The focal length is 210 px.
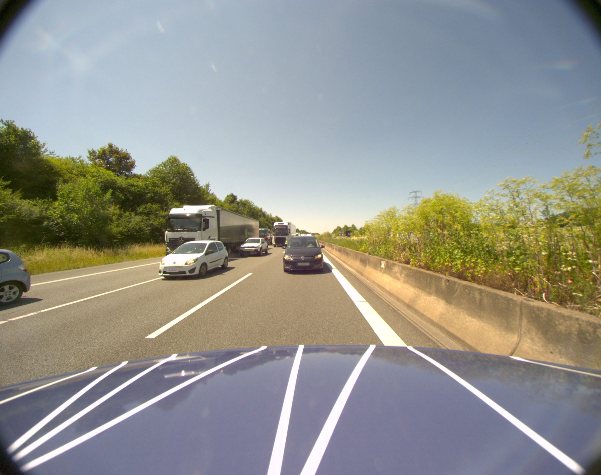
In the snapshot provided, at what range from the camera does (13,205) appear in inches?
550

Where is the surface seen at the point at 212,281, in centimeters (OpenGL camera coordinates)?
(-356, -165, -846)

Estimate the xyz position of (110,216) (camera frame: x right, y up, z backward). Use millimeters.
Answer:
(-18134, 2174, -20041)

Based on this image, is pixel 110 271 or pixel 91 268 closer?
pixel 110 271

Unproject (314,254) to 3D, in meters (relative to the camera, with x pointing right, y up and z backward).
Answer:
(0.56, -0.61, -8.96)

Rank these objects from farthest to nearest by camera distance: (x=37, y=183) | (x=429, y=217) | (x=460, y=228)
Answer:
(x=37, y=183) → (x=429, y=217) → (x=460, y=228)

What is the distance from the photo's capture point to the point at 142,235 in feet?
70.6

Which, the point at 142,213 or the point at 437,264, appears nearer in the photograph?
the point at 437,264

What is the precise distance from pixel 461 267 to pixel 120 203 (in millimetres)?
30089

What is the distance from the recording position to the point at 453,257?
3.61 m

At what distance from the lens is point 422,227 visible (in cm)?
509

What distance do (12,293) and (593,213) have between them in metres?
10.7

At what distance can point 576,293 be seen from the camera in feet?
7.42

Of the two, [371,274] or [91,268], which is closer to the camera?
[371,274]

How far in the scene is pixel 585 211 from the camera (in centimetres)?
196

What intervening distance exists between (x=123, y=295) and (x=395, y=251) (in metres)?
8.43

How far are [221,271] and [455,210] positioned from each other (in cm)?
1002

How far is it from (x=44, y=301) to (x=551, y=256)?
11.2 meters

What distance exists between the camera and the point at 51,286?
795cm

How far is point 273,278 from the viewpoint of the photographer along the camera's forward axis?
8.52m

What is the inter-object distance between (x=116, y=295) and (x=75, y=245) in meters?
14.9

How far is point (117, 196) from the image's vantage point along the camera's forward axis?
22.1 m

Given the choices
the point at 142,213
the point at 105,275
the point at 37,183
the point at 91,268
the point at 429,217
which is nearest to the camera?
the point at 429,217
